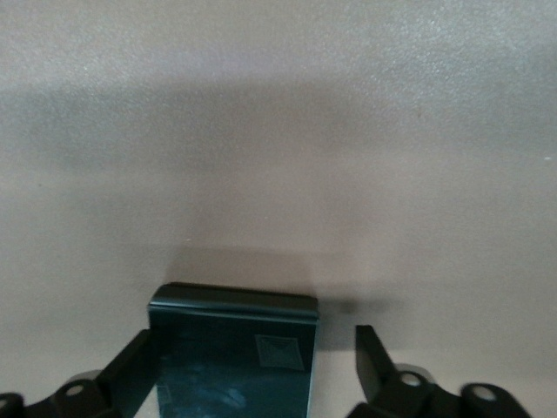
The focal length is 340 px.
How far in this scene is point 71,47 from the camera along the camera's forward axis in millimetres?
124

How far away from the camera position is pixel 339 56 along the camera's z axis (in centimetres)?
11.9

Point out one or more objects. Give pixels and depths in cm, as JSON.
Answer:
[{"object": "black phone", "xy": [231, 348], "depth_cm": 13.9}]

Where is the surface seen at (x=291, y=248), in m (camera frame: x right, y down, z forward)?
(0.005, 0.016, 0.144)

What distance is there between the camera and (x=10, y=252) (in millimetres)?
153

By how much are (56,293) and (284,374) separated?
0.114 m

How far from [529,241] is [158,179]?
154 mm

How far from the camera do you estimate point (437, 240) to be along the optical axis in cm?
13.9

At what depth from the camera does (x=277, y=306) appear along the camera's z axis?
0.450 ft

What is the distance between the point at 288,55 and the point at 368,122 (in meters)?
0.038

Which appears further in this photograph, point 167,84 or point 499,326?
point 499,326

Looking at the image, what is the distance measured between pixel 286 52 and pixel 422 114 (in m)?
0.054

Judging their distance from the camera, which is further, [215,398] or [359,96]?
[215,398]

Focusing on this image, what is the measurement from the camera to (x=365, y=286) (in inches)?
5.80

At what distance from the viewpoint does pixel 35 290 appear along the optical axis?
159 millimetres

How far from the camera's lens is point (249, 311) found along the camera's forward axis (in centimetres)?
13.5

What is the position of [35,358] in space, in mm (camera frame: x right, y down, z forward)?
(-127, 76, 172)
